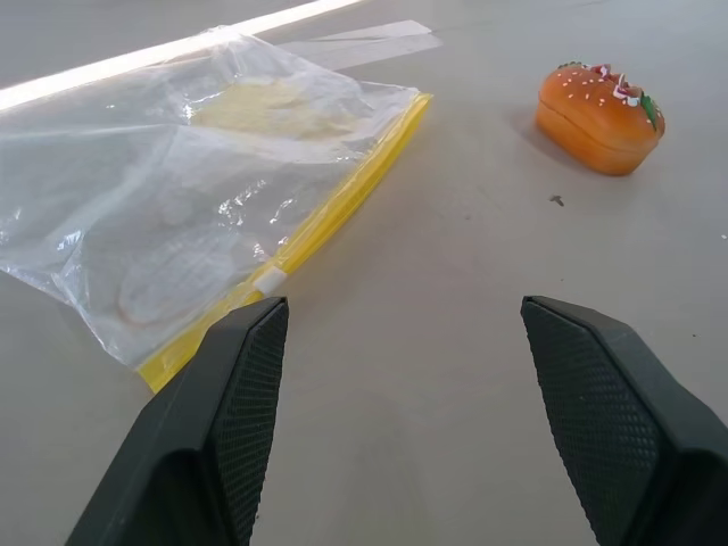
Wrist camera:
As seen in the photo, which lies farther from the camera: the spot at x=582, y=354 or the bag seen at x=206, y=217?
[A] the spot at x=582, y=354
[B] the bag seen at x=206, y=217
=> B
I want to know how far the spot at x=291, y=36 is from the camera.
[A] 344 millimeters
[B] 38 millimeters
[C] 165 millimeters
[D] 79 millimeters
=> A
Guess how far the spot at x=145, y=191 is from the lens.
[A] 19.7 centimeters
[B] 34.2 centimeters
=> A
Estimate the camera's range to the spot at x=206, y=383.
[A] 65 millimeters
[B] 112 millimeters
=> A
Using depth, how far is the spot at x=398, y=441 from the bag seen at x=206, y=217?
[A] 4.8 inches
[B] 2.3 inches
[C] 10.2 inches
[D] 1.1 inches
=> A
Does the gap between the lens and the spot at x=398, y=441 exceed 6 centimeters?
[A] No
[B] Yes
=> B
